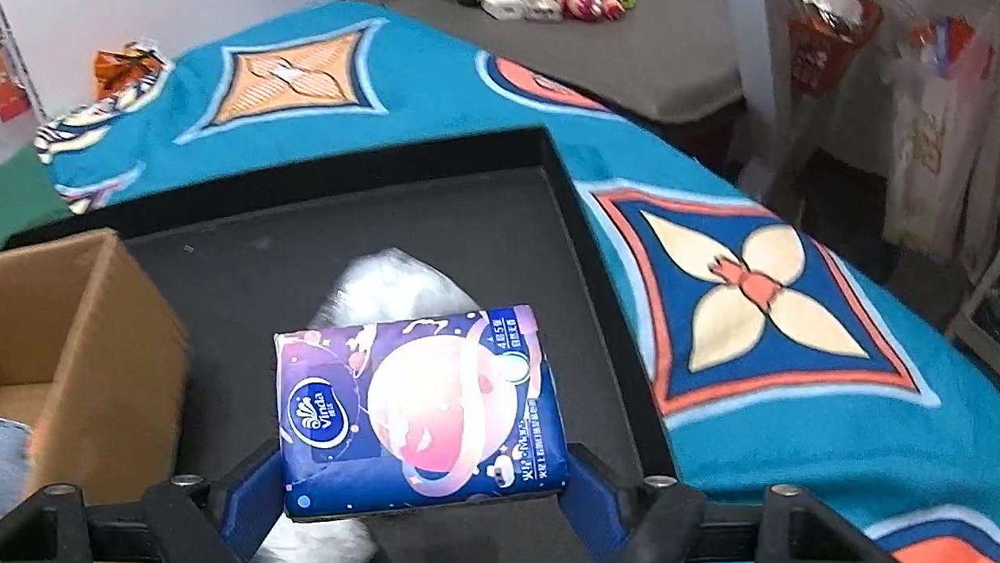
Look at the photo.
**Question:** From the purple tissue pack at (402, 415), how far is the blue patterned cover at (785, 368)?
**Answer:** 237 mm.

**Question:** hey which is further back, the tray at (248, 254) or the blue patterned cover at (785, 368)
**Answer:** The tray.

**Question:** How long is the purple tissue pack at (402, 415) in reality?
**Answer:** 62 mm.

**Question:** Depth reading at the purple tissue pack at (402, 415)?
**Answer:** 127 mm.

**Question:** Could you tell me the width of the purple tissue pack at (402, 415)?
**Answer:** 42 mm.

